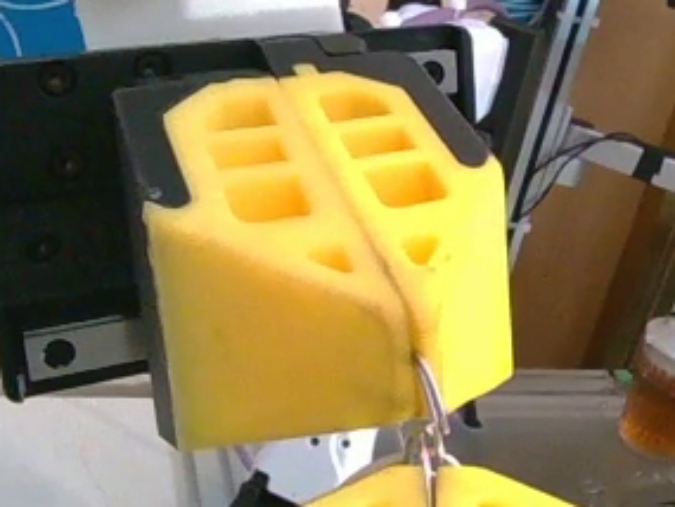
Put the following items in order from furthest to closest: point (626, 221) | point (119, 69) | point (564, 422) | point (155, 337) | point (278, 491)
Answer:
point (626, 221) > point (564, 422) > point (278, 491) > point (119, 69) > point (155, 337)

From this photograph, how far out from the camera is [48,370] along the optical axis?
18.6 cm

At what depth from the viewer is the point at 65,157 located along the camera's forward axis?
167 millimetres

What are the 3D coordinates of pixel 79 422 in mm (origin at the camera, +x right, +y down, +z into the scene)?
(-216, 141, 822)

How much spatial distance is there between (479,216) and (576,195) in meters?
1.083

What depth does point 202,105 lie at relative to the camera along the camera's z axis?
145 mm

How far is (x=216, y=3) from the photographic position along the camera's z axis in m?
0.180

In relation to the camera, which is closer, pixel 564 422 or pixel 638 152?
pixel 638 152

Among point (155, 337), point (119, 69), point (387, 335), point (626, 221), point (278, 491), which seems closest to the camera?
point (387, 335)

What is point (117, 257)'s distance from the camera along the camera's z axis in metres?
0.177

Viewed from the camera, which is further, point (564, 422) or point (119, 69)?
point (564, 422)

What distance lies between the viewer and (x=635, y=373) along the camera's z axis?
95.0 cm

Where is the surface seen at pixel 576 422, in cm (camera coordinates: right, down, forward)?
(25.1, 17.7, 97.6)

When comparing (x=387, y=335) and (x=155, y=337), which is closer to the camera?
(x=387, y=335)

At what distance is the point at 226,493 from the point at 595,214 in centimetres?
63.6

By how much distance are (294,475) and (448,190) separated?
458mm

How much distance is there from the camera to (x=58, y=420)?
2.689 feet

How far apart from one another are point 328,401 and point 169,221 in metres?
0.030

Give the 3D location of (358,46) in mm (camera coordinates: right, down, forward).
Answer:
(4, -37, 165)

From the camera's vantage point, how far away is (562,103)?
0.822 metres

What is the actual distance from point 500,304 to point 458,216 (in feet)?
0.054

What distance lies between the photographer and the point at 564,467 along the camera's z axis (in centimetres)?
90.1

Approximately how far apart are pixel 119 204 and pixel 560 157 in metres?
0.722
